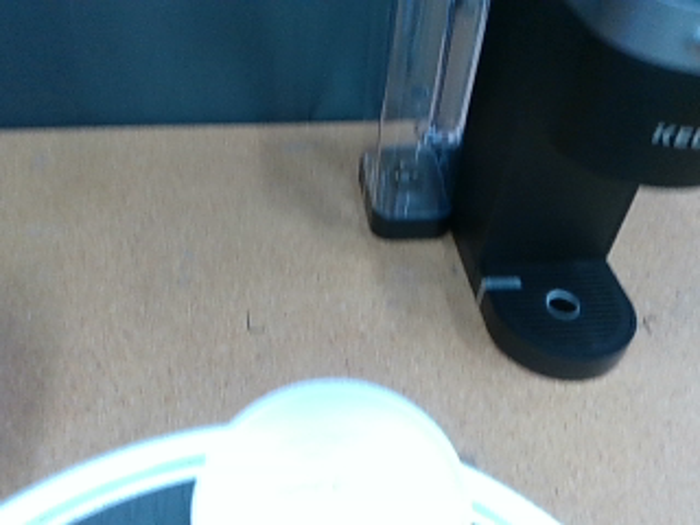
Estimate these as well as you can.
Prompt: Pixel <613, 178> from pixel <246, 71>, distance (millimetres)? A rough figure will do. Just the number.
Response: 460

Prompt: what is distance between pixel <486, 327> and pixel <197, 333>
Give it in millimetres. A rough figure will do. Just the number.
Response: 238

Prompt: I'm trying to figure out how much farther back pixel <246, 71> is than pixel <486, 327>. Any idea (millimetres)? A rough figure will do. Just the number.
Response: 168

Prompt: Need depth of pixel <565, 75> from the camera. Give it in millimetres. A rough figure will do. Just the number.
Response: 406

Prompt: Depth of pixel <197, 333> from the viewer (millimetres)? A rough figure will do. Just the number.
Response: 537

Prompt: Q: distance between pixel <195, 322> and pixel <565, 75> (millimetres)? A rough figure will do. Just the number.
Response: 335

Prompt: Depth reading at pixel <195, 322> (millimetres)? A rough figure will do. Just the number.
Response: 546

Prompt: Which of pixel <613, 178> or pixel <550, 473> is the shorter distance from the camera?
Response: pixel <613, 178>

